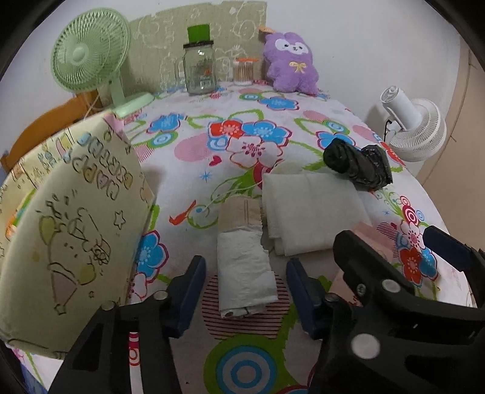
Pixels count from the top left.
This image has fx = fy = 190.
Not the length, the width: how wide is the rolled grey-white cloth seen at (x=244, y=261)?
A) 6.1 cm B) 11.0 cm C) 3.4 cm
C)
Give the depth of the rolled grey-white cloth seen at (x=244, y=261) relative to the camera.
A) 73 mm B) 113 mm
B)
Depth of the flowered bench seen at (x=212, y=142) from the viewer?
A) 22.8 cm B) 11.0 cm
A)
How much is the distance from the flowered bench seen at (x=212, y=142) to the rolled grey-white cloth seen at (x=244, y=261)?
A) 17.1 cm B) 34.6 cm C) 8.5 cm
A)
